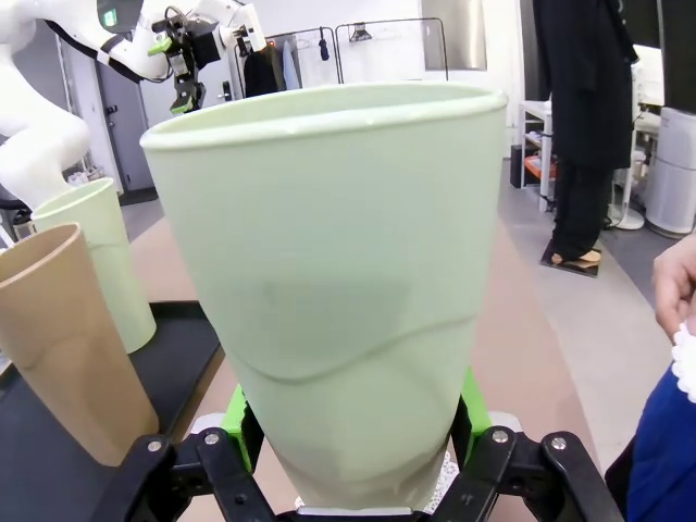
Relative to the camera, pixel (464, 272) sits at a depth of 74 mm.
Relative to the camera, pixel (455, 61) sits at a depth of 3272 mm.
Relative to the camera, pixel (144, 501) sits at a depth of 72 mm.
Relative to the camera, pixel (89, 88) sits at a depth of 3566 mm.
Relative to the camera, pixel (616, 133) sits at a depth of 1432 mm.
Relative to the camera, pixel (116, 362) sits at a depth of 211 mm.
